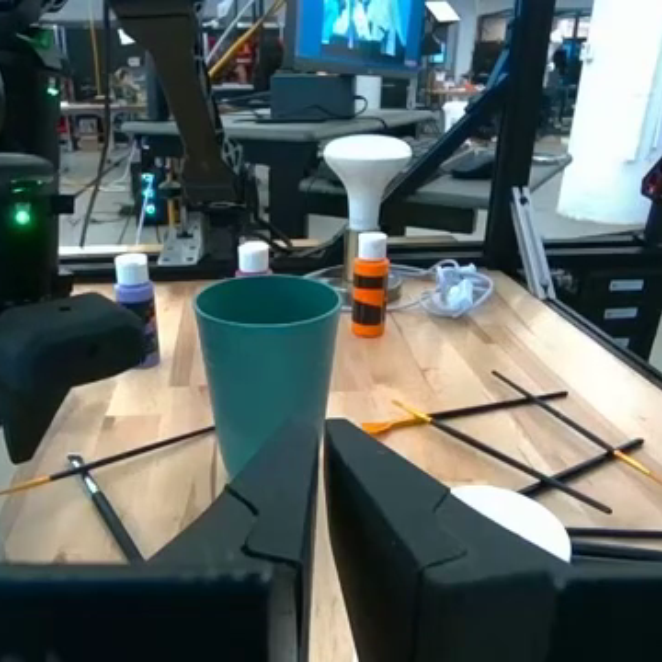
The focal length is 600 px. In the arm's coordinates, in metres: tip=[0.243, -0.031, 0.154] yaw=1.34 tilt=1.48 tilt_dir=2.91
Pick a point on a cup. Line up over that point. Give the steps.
Cup: pixel (256, 339)
Where the gripper would land: below the picture
Gap right in the picture ≈ -0.016 m
Gap up in the picture ≈ 0.192 m
Picture right, in the arm's axes = (cos(yaw), sin(yaw)) = (cos(1.34), sin(1.34)) = (0.229, 0.973)
Picture up, in the arm's axes = (-sin(yaw), cos(yaw)) = (-0.973, 0.229)
Move = gap right × picture right + gap up × picture up = -0.016 × (0.229, 0.973) + 0.192 × (-0.973, 0.229) = (-0.190, 0.028) m
Goal = tip + move = (0.243, -0.031) + (-0.190, 0.028) = (0.053, -0.003) m
Distance to move = √((-0.190)² + 0.028²) = 0.192 m
Lined up before moving (within 0.02 m)? 0.192 ≥ 0.02, so no
